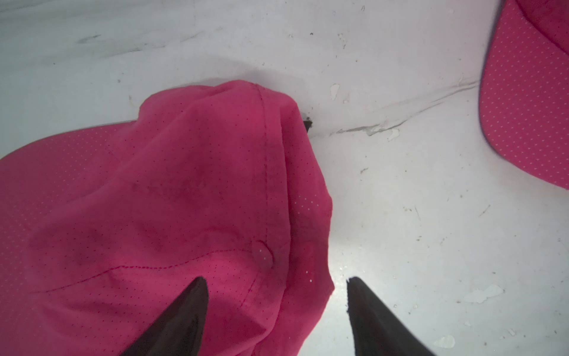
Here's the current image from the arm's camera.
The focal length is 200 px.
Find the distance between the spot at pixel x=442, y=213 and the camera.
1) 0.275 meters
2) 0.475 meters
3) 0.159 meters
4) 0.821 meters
3
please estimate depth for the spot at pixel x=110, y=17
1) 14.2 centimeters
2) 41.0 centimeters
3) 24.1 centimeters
1
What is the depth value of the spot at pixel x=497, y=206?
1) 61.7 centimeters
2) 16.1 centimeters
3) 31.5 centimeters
2
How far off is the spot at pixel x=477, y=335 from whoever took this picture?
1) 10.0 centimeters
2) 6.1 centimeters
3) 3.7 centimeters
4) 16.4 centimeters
4
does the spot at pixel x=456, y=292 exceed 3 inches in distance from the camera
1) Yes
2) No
1
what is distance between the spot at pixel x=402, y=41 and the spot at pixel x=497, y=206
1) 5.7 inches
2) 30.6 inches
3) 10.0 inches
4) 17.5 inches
1
